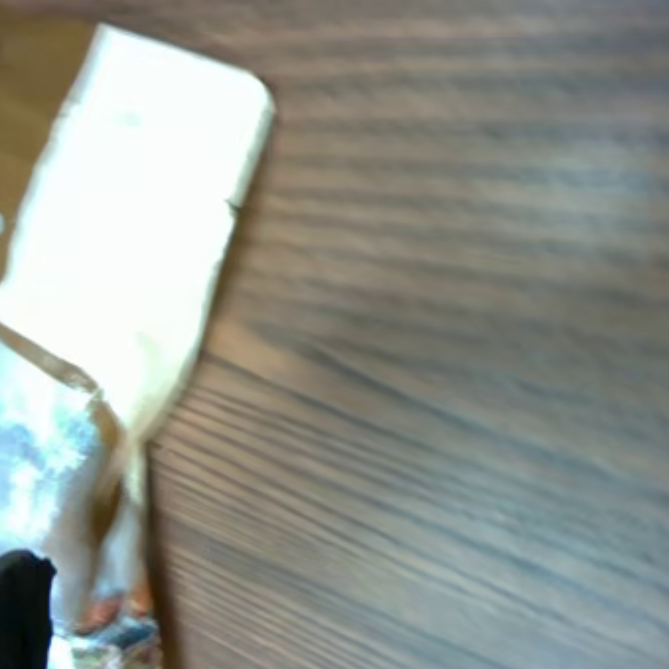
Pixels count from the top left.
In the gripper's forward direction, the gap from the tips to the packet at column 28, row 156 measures 78 mm.
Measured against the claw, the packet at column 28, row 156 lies left.
